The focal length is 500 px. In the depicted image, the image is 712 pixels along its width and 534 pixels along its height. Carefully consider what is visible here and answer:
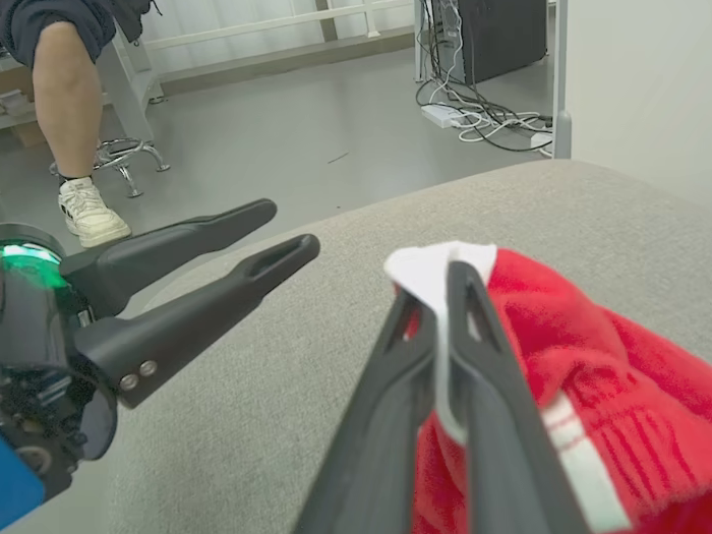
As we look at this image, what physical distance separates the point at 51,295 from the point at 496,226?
324 mm

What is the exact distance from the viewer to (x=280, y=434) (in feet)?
0.936

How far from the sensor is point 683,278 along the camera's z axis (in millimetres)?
336

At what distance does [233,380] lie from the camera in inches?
12.83

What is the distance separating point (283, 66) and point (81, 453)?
256.2 cm

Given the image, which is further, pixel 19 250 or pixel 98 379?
pixel 19 250

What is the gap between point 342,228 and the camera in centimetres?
45.7

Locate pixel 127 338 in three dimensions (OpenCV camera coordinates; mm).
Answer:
(-76, 24, 185)

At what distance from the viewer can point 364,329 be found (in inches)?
13.25

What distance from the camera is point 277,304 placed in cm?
37.9

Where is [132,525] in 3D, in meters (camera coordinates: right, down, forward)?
(-0.107, 0.126, 0.265)

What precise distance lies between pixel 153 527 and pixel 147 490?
2.2cm

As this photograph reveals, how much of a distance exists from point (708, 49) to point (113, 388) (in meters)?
0.740

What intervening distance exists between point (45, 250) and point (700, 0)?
74.2cm

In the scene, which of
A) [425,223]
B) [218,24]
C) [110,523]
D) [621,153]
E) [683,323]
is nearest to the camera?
[110,523]

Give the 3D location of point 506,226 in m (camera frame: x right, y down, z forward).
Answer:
(0.131, -0.036, 0.421)

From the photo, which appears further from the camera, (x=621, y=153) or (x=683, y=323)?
(x=621, y=153)

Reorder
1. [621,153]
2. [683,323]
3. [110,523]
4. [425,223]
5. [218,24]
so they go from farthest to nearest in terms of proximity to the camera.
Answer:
[218,24] > [621,153] > [425,223] > [683,323] > [110,523]

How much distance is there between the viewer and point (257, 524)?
24.8 centimetres

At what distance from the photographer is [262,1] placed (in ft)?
8.896

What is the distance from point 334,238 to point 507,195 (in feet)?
0.574

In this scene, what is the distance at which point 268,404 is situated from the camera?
0.304m
